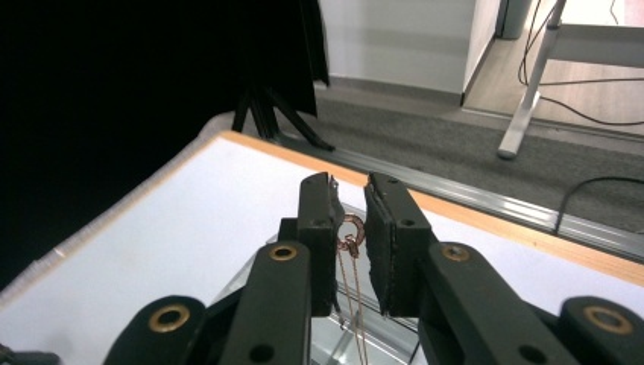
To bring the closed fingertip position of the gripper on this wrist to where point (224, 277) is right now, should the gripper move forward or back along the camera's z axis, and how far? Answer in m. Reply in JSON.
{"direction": "forward", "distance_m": 0.283}

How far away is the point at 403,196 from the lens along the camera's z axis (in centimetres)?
8.9

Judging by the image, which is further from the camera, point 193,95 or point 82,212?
point 193,95

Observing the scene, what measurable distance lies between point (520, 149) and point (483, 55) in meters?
0.760

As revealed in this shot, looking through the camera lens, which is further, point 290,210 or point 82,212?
point 82,212

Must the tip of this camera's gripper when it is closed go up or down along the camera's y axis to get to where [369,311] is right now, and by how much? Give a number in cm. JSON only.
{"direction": "down", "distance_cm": 12.2}

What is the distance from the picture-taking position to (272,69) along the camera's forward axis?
4.819 feet

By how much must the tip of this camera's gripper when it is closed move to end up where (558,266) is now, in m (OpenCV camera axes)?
(0.240, 0.083, 0.232)

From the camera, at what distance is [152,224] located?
0.475 m

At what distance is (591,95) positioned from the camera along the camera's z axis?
61.83 inches

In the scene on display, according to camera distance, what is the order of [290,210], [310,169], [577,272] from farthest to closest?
[310,169]
[290,210]
[577,272]

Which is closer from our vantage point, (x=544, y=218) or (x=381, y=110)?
(x=544, y=218)

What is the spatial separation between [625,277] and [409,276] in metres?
0.386

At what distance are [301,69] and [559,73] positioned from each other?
1394mm

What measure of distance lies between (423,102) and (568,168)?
2.364ft

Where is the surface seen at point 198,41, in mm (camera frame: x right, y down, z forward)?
(-485, -552, 1293)

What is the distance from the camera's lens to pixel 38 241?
1062 millimetres

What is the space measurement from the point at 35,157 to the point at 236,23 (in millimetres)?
822

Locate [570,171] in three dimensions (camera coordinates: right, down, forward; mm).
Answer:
(966, -43, 1272)

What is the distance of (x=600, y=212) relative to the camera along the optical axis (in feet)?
3.698

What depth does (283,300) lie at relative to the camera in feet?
0.187

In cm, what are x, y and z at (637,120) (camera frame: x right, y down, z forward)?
(135.2, -26.2, 140.6)

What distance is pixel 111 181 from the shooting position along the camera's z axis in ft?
3.918

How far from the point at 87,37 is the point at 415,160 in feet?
4.095

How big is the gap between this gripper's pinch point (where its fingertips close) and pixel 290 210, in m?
0.350

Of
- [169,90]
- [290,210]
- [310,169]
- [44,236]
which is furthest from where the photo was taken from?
[169,90]

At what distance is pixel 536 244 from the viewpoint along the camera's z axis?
0.377 metres
